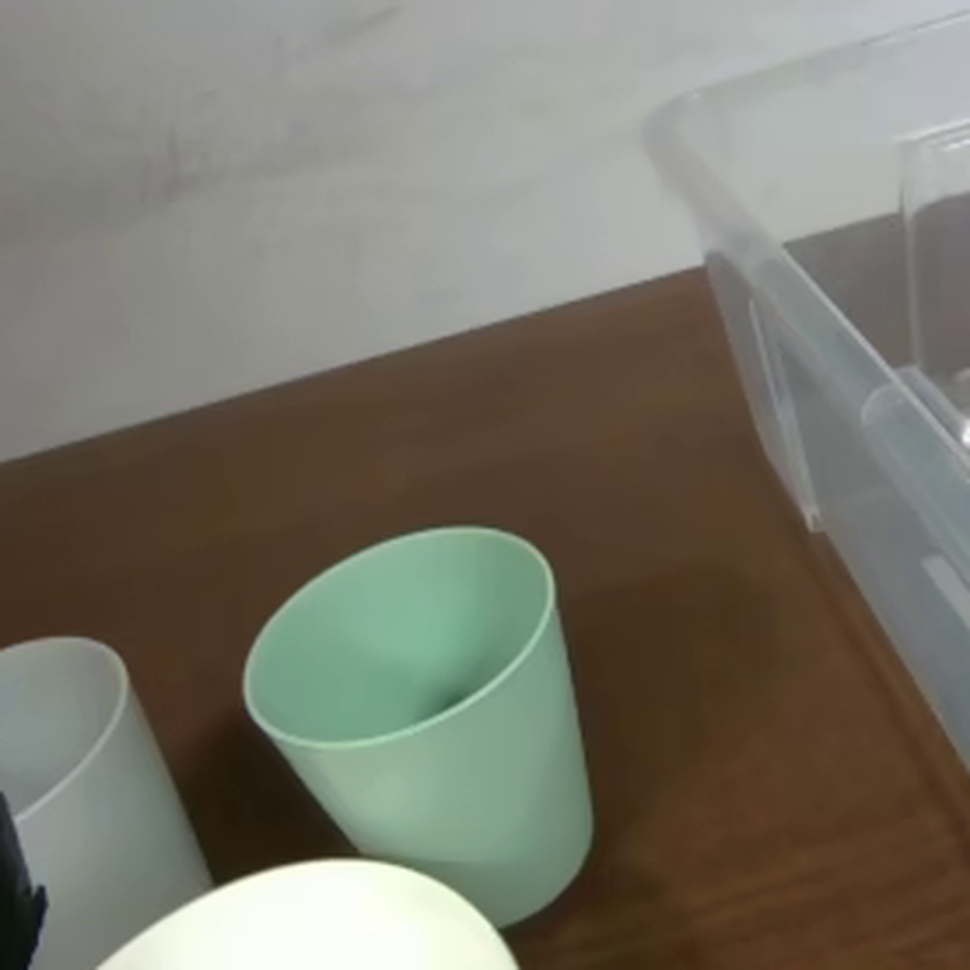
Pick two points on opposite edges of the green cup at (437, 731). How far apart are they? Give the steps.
Physical size ≈ 6.5 cm
Opposite edges: (287, 757), (571, 709)
Apparent size = √((571 − 287)² + (757 − 709)²) = 288 px
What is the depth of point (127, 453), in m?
0.611
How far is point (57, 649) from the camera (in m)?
0.307
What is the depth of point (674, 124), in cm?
39.6
